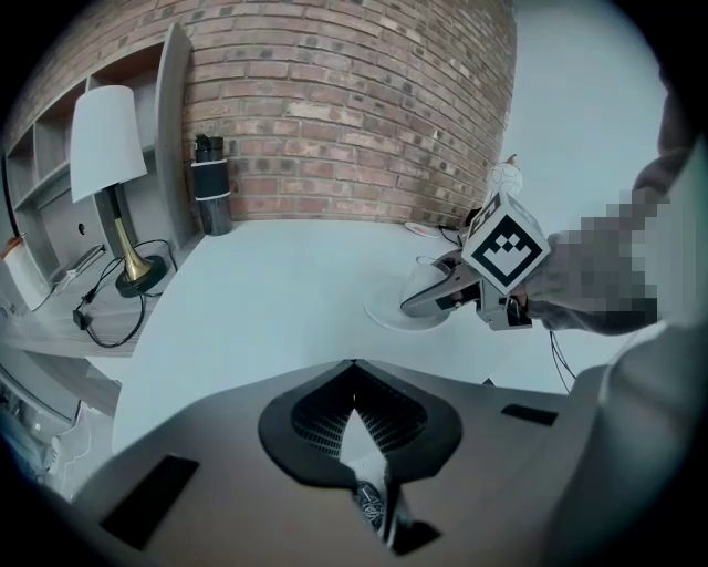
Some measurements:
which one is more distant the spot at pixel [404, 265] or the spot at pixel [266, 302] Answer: the spot at pixel [404, 265]
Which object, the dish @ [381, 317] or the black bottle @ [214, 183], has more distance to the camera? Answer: the black bottle
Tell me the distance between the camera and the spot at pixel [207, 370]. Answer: approx. 13.4 cm
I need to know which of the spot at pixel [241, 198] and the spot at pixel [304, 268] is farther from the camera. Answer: the spot at pixel [241, 198]
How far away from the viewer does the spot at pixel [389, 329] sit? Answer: approx. 23.1 cm
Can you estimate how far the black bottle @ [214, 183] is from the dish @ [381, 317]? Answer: approx. 47.2 cm
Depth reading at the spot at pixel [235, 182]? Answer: approx. 39.2 cm
